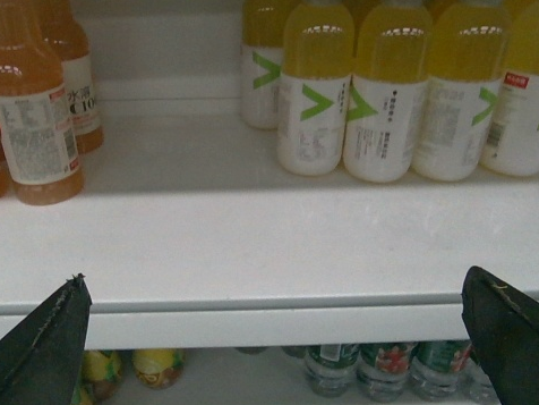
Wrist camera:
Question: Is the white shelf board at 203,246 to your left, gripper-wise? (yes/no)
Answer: Yes.

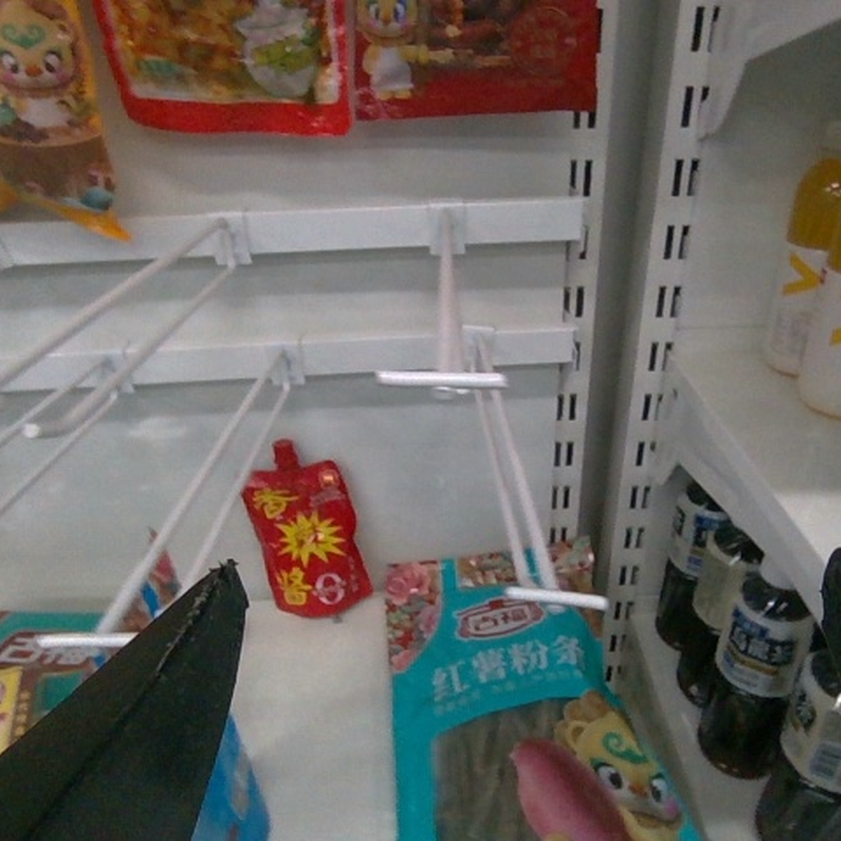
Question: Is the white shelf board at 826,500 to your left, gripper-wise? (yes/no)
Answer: No.

